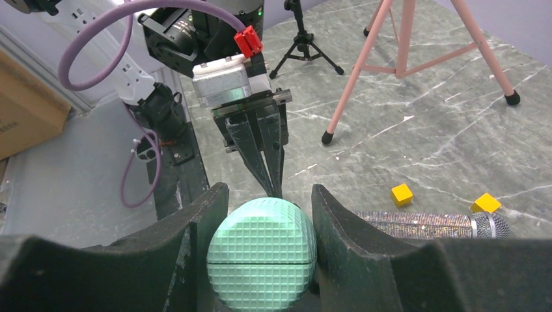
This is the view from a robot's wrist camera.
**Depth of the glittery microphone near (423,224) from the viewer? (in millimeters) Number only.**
405

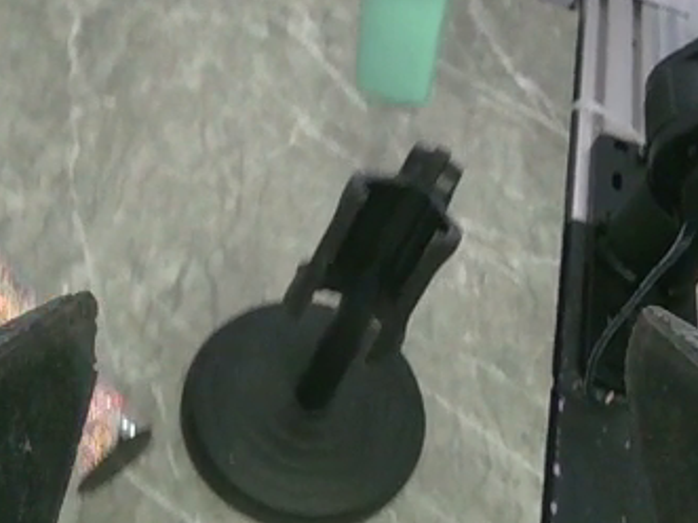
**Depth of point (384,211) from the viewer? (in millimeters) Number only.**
275

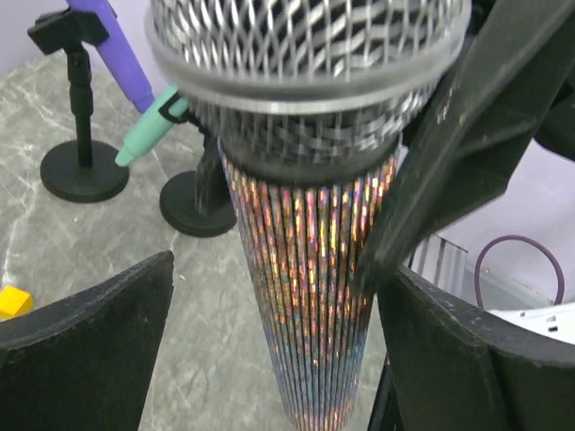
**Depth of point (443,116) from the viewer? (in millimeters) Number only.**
86

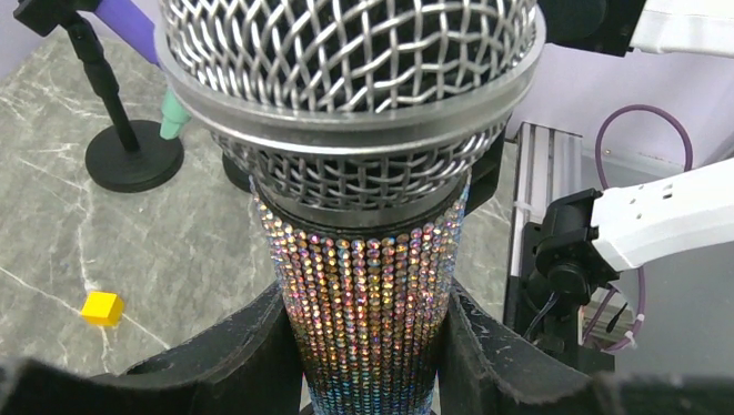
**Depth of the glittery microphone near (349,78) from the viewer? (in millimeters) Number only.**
52

